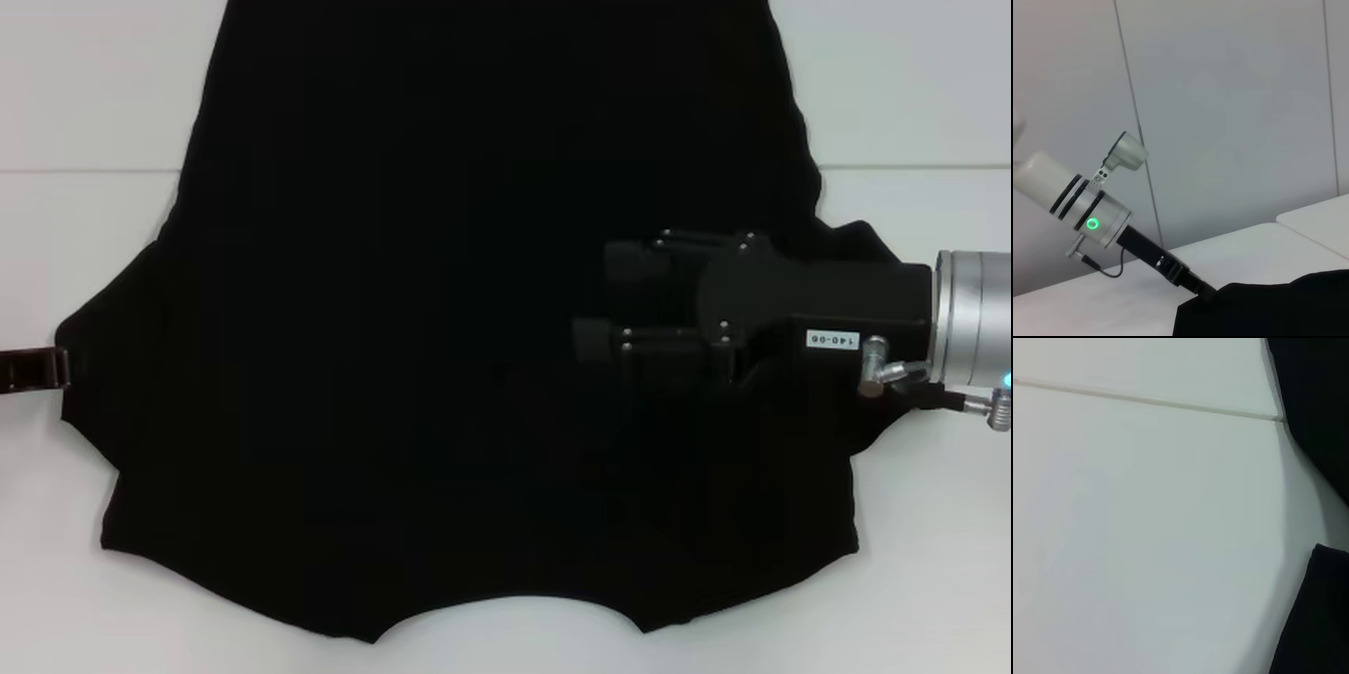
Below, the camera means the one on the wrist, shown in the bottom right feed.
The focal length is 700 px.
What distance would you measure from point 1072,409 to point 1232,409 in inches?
3.00

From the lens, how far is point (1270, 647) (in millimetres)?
247

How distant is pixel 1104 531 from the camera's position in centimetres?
27.1

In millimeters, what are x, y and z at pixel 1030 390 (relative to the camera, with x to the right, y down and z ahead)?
(-66, -51, 321)

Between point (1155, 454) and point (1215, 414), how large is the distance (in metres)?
0.045

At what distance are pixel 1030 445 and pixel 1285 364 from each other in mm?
149

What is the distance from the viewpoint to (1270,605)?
0.260 m

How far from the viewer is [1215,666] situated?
23.7cm

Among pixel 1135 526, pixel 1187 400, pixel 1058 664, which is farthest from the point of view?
pixel 1187 400

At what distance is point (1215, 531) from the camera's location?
0.282 metres

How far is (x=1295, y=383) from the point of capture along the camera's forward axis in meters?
0.362

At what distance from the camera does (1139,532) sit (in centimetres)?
27.4

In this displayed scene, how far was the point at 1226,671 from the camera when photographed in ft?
0.778

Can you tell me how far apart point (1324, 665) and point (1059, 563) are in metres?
0.101

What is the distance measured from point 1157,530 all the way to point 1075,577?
0.040m

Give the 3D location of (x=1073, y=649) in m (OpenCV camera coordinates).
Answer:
(-0.035, 0.047, 0.232)

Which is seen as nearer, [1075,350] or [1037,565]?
[1037,565]

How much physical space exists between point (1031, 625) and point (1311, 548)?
4.56 inches

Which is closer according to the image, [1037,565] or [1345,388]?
[1037,565]

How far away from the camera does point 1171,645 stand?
9.46 inches

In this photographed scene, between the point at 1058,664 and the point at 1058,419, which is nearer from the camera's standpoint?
the point at 1058,664

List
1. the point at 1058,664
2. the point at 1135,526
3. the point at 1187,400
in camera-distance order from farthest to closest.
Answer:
the point at 1187,400 → the point at 1135,526 → the point at 1058,664

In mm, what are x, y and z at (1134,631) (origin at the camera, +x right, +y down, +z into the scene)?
(-16, 43, 241)
